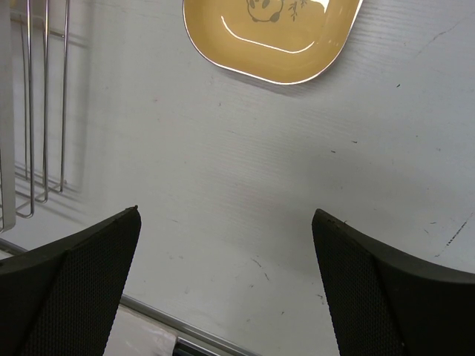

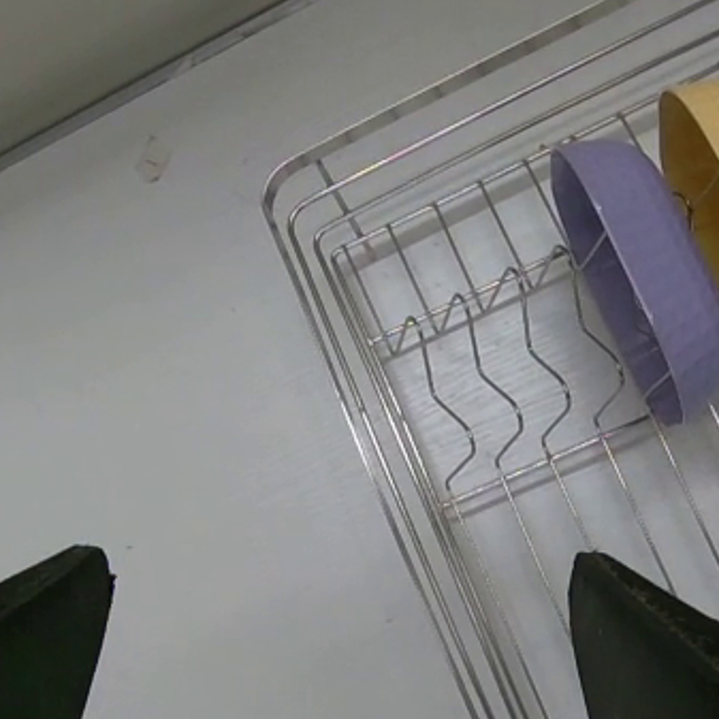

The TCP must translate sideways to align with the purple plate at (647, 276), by 4.7 in right.
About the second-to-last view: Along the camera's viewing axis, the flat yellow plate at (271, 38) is 10.6 in out.
